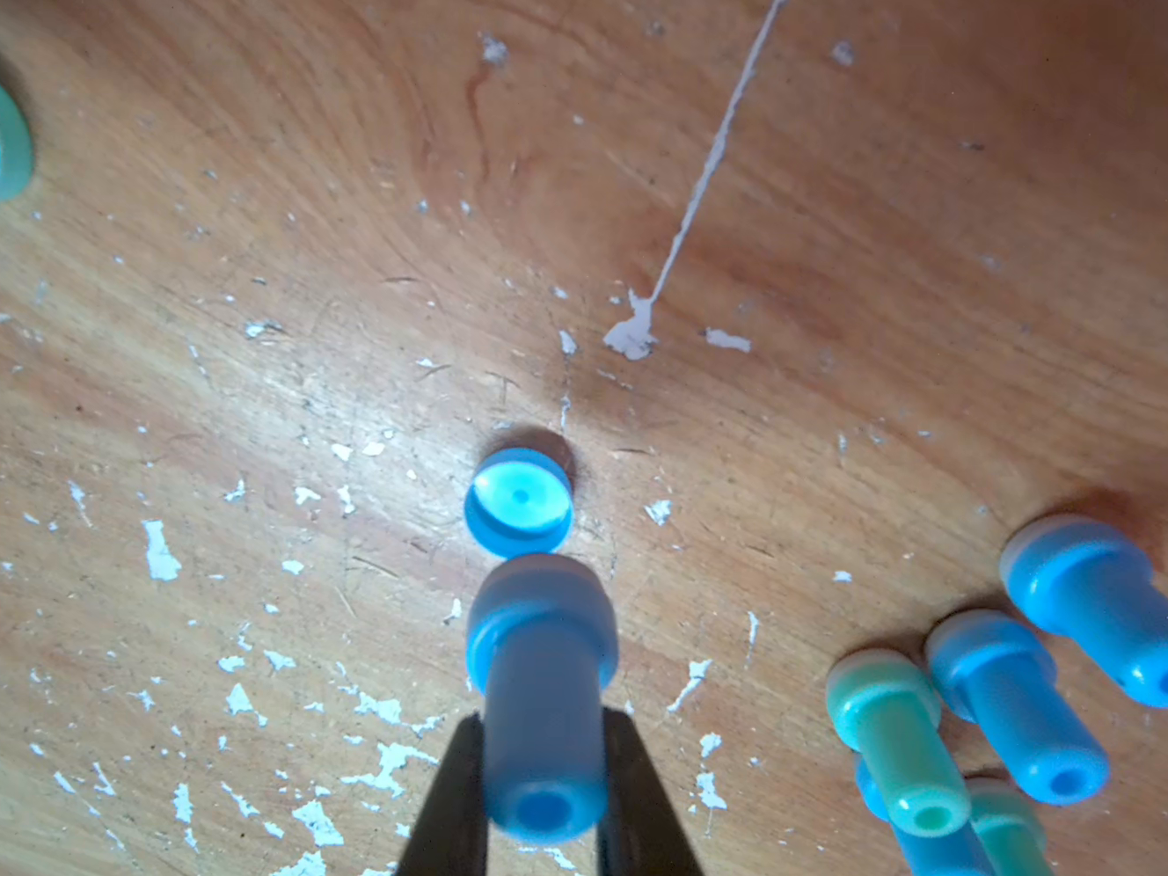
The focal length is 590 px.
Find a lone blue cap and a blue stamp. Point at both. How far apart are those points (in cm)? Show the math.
Lone blue cap: pixel (520, 507), depth ≈ 14.2 cm
Blue stamp: pixel (539, 628), depth ≈ 9.3 cm
Offset across the image ≈ 1.1 cm
Depth offset = 14.2 - 9.3 = 4.9 cm
Total distance = √(offset across the image² + depth offset²) = √(1.1² + 4.9²) = 5.0 cm
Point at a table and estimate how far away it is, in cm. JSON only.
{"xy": [952, 170], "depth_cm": 11.2}
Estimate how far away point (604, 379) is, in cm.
13.4
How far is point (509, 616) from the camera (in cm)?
9.5
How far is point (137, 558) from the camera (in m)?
0.16
